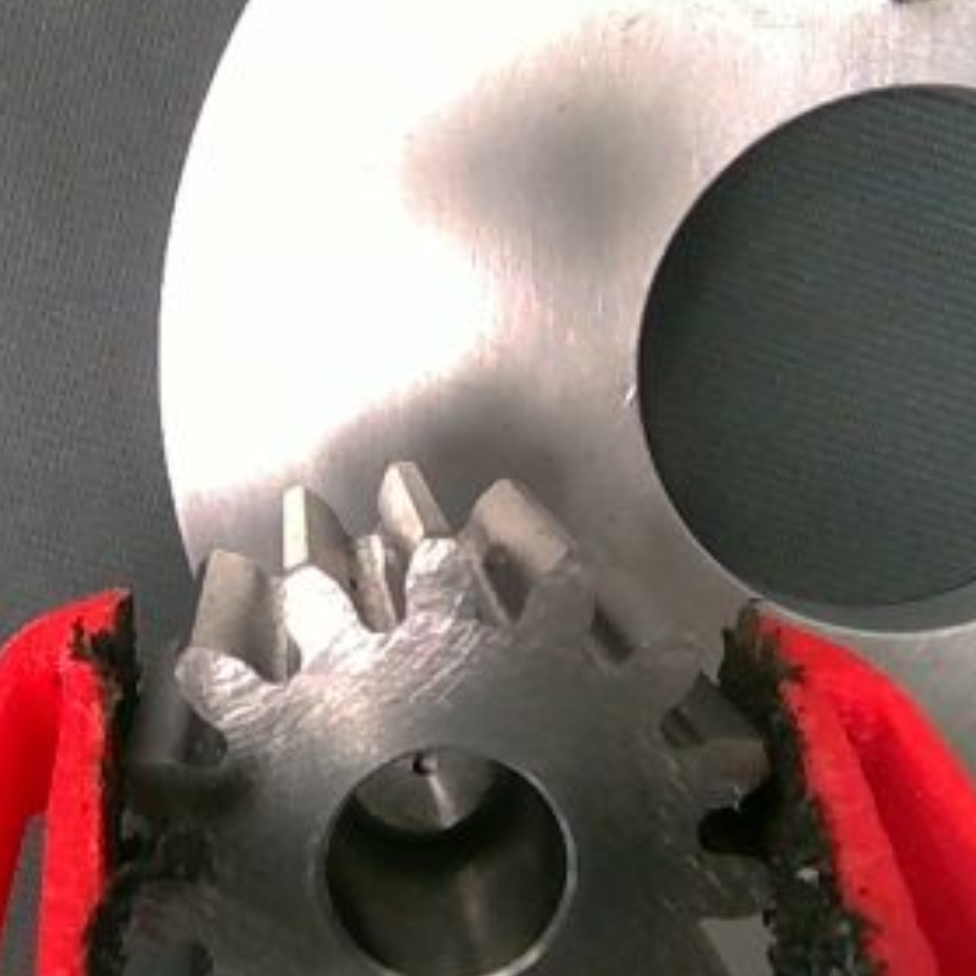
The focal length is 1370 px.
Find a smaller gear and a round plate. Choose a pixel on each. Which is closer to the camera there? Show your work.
Smaller gear: pixel (432, 837), depth ≈ 8.9 cm
Round plate: pixel (418, 229), depth ≈ 12.2 cm
Compare the depths: 8.9 < 12.2
Answer: smaller gear
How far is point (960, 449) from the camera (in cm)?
13.2
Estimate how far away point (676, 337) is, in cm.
12.9
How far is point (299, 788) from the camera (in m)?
0.080
